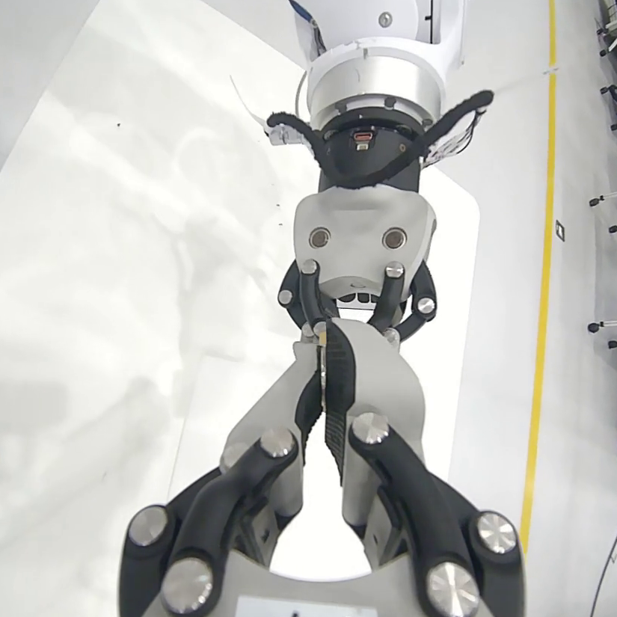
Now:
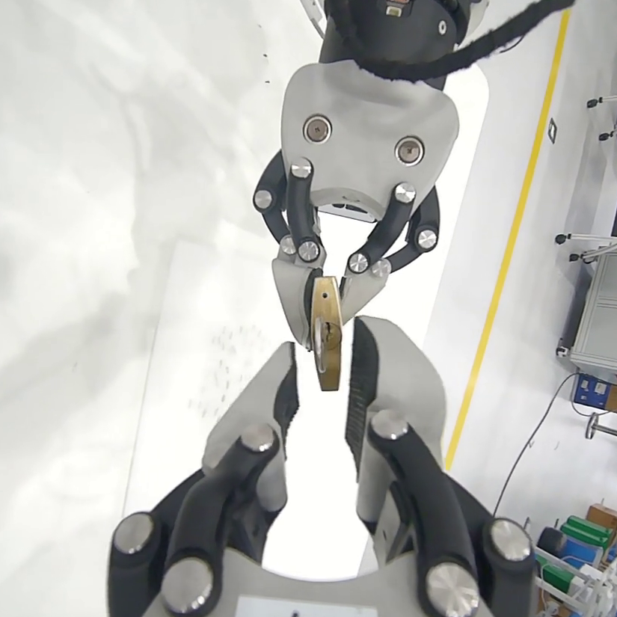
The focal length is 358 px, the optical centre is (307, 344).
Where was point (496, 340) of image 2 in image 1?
[547, 438]
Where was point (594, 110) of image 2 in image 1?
[598, 207]
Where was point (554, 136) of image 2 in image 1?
[563, 235]
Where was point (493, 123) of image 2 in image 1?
[500, 231]
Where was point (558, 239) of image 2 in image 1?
[591, 328]
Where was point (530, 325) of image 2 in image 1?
[582, 419]
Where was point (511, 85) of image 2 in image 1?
[508, 200]
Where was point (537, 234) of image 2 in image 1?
[568, 325]
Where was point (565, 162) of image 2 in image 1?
[579, 257]
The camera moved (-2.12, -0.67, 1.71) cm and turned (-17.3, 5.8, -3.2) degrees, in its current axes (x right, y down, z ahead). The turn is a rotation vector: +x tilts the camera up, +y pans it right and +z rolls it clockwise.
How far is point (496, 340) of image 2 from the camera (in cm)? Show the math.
Match in image 1: (547, 438)
Lens distortion: small
Without the rotation = (547, 438) rotated by (17.3, -5.8, 3.2) degrees = (488, 337)
Shift in x = 488 - 496 = -8 px, too small to triangulate
Depth ≈ 215.7 cm
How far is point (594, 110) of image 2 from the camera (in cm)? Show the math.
Match in image 1: (598, 207)
Lens distortion: too large to triangulate
Depth ≈ 248.6 cm
